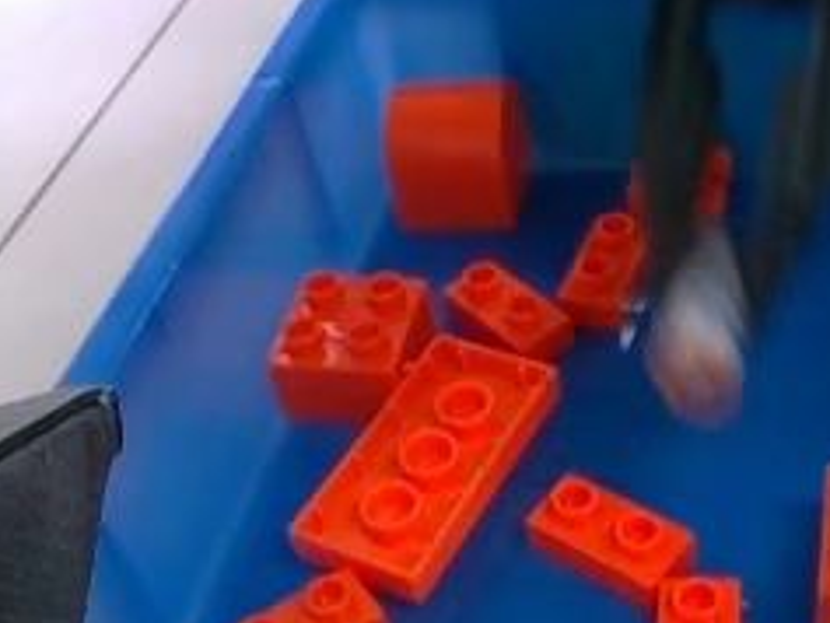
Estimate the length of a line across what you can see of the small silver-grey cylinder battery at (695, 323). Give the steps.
Real size: about 1.8 cm
Endpoints: (653, 323), (747, 323)
Size in pixels = 747 - 653 = 94 px
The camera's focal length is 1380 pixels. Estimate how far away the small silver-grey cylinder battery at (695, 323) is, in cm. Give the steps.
Depth = focal length * real size / size in pixels = 1380 * 1.8 / 94 = 26.4 cm
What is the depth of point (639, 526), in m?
0.26
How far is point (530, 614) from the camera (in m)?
0.26
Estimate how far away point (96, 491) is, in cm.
9.4
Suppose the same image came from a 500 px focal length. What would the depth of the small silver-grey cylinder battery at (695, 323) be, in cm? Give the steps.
Depth = focal length * real size / size in pixels = 500 * 1.8 / 94 = 9.6 cm
